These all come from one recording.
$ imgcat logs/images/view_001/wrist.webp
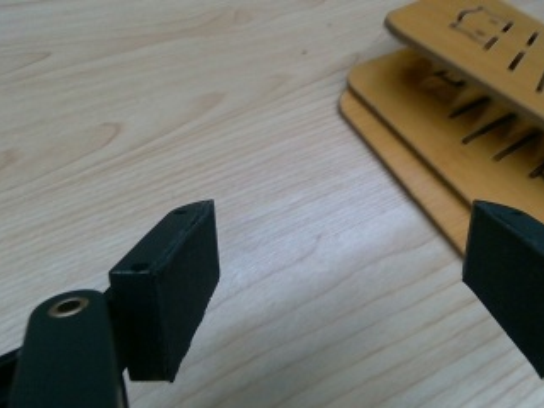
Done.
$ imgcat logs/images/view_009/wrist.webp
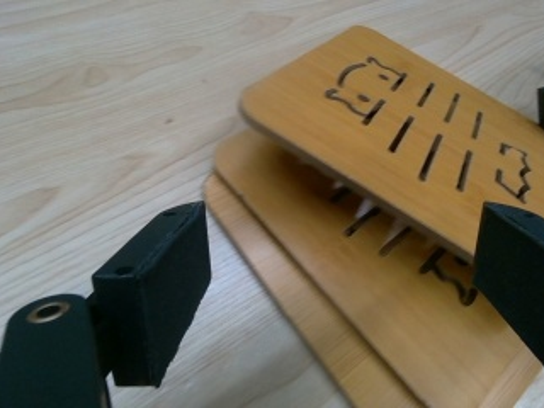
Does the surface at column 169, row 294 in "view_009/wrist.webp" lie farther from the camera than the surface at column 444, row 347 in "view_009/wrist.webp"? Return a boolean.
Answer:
false
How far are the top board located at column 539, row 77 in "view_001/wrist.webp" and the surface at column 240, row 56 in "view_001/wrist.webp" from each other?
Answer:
15.0 cm
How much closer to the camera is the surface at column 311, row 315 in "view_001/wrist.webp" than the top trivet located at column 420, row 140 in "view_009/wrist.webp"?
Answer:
2.2 cm
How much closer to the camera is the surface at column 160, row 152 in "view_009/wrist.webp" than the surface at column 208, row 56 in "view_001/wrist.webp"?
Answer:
3.1 cm
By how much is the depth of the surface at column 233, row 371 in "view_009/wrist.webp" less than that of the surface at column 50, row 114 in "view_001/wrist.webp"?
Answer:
5.0 cm
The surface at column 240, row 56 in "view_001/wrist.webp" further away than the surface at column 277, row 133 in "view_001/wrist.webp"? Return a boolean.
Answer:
true
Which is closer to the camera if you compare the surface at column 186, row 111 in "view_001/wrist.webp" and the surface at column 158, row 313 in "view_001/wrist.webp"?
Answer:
the surface at column 158, row 313 in "view_001/wrist.webp"
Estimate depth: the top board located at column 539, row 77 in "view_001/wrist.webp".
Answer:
16.2 cm
